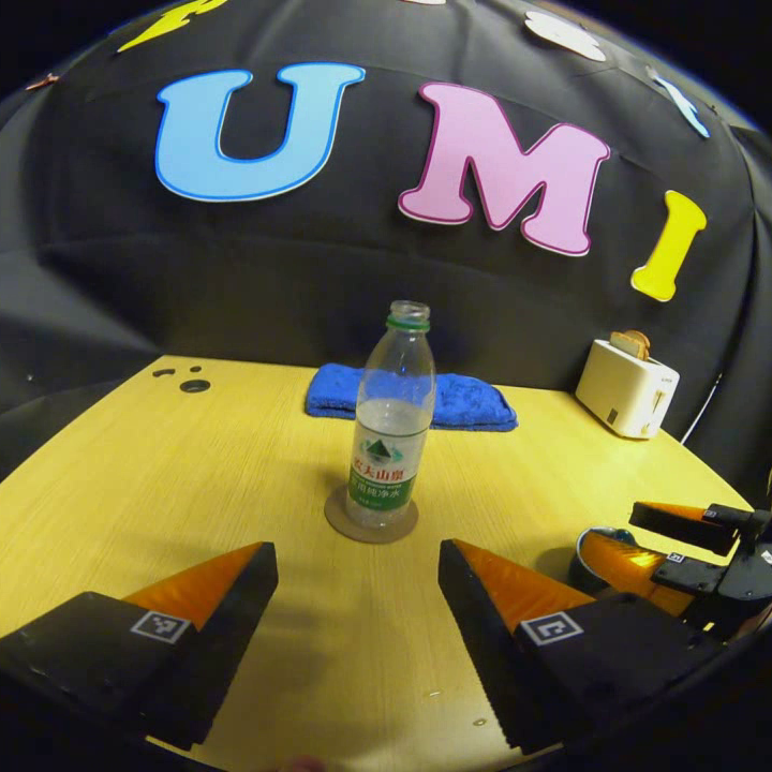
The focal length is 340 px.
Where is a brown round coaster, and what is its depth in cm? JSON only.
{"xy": [391, 532], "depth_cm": 31.6}
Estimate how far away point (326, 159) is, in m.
0.393
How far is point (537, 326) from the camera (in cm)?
59.3
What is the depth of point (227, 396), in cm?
52.7
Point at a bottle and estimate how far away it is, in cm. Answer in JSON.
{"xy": [397, 392], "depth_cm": 25.0}
